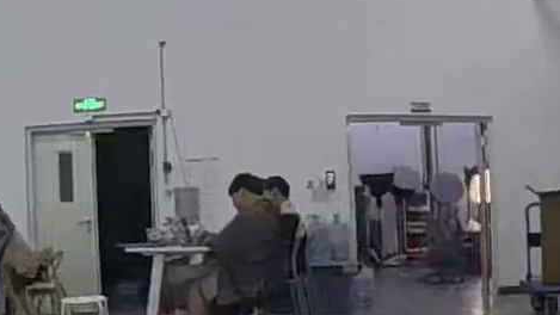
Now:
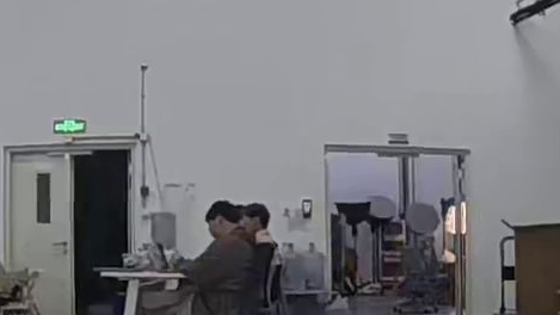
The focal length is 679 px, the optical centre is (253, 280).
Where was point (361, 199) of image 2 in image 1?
[384, 170]
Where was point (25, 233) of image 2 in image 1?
[49, 212]
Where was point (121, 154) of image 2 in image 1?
[142, 131]
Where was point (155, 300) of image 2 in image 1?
[181, 274]
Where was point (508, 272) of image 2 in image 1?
[533, 239]
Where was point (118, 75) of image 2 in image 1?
[137, 53]
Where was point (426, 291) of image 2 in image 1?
[453, 261]
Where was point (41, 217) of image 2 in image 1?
[64, 196]
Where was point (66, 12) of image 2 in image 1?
out of view
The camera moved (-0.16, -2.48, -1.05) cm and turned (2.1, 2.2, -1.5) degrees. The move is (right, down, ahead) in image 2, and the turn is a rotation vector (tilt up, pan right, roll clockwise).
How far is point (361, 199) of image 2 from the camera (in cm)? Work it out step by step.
Same point in image 1: (384, 170)
Lens distortion: small
Corrected for the turn = (384, 170) rotated by (-2.1, -2.2, 1.5) degrees = (359, 199)
Disparity in x = 359 - 361 = -2 px, too small to triangulate
Estimated depth ≈ 771.7 cm
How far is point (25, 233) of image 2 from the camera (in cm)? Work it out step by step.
Same point in image 1: (49, 212)
Lens distortion: too large to triangulate
Estimated depth ≈ 707.9 cm
